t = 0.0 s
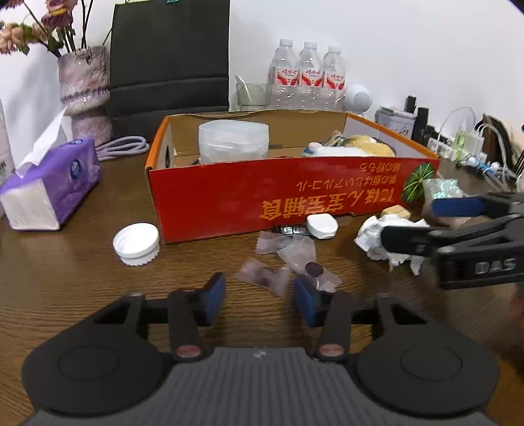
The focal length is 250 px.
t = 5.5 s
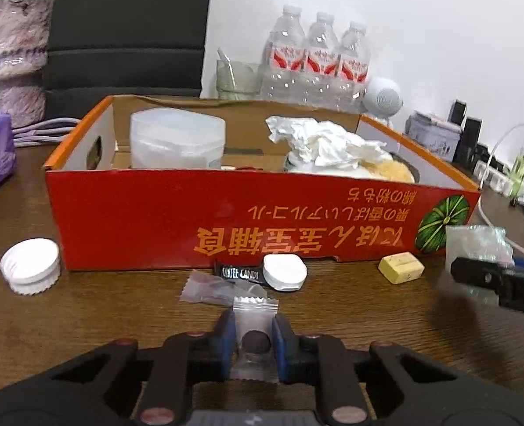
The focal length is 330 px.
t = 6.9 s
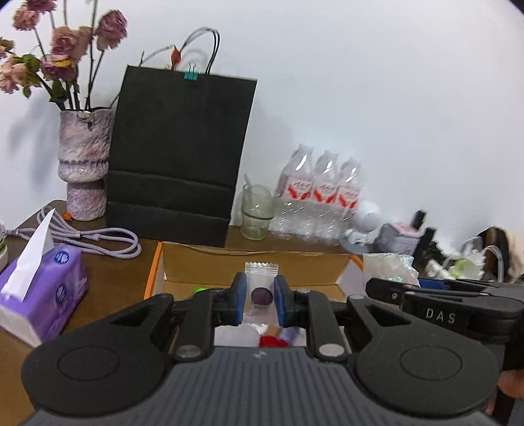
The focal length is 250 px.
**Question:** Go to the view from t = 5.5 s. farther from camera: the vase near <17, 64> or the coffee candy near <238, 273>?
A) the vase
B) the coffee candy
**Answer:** A) the vase

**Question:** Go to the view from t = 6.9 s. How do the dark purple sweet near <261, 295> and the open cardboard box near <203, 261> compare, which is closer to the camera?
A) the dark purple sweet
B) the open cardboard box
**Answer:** A) the dark purple sweet

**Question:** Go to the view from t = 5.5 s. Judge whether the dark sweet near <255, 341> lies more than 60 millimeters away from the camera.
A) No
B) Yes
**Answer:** B) Yes

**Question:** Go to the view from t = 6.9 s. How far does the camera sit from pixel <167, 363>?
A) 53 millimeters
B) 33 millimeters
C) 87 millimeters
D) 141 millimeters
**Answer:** A) 53 millimeters

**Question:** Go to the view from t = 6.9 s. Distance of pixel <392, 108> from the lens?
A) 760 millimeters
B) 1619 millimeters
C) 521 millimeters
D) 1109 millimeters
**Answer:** C) 521 millimeters

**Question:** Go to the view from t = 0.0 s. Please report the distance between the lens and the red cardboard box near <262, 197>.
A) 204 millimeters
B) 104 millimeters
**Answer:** A) 204 millimeters

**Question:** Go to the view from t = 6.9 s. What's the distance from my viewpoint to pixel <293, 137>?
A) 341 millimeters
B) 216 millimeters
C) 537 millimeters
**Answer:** C) 537 millimeters

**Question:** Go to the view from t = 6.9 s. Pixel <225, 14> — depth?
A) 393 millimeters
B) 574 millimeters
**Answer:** A) 393 millimeters

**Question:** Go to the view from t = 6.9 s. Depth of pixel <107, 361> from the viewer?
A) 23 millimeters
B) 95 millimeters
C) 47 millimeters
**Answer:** C) 47 millimeters

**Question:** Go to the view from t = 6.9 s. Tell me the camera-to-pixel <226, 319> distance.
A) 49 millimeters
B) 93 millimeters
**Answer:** B) 93 millimeters

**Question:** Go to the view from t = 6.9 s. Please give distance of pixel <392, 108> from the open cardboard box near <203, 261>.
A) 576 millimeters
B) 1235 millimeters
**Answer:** A) 576 millimeters

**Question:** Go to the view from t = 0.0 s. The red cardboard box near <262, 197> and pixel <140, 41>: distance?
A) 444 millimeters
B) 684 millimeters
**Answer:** A) 444 millimeters

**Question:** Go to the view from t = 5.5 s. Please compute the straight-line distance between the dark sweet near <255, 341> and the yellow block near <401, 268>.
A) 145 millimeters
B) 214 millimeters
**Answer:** A) 145 millimeters

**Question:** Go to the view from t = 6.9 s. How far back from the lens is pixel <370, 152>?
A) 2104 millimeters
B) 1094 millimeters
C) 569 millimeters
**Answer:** C) 569 millimeters

